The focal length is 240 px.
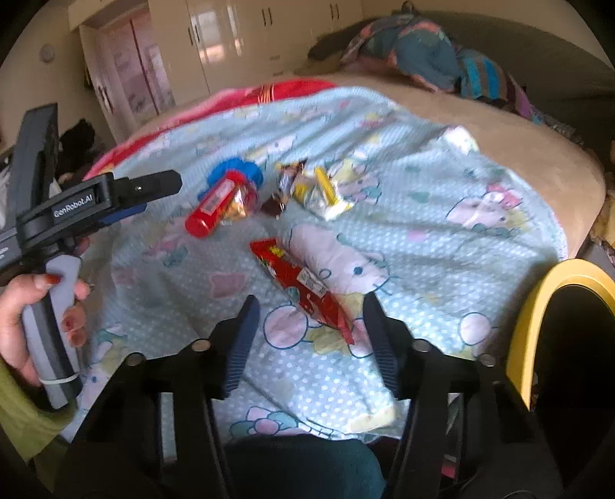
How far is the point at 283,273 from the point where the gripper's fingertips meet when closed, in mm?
48

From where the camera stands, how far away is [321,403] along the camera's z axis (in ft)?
0.421

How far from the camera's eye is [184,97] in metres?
1.971

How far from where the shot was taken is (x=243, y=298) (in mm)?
168

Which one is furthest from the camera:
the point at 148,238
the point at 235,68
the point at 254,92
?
the point at 235,68

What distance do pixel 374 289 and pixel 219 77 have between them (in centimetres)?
278.2

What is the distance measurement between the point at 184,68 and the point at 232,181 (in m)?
2.623

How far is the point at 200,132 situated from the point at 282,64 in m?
2.414

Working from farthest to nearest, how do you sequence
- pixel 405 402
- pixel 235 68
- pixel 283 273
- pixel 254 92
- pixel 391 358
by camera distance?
pixel 235 68 → pixel 254 92 → pixel 283 273 → pixel 405 402 → pixel 391 358

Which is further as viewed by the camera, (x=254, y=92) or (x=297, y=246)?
(x=254, y=92)

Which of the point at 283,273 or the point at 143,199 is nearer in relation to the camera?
the point at 143,199

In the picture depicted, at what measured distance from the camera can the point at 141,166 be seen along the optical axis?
41.3cm

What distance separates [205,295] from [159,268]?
0.068 m

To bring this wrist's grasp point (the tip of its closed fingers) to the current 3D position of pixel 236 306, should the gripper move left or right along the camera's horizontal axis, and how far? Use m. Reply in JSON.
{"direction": "left", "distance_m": 0.053}

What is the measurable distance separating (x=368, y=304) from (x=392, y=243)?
0.341 feet

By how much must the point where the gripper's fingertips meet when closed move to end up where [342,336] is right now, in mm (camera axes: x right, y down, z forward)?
(22, 24, 16)

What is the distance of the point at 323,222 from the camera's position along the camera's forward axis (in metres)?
0.205

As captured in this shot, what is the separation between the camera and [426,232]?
0.639 ft

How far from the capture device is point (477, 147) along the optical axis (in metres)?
0.308

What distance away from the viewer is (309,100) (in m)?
0.495

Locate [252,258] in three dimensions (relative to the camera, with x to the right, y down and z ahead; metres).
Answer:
(-0.047, 0.012, 0.198)

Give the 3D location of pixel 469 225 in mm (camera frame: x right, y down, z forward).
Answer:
(164, -19, 198)

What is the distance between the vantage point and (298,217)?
0.205 m

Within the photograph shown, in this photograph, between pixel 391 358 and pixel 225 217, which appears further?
pixel 225 217

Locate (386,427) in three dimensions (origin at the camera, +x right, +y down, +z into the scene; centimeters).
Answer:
(5.7, 13.3, 12.6)

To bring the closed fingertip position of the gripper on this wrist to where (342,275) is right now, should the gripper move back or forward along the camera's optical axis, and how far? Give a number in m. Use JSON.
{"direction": "forward", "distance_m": 0.027}

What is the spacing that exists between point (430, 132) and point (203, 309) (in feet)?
1.308
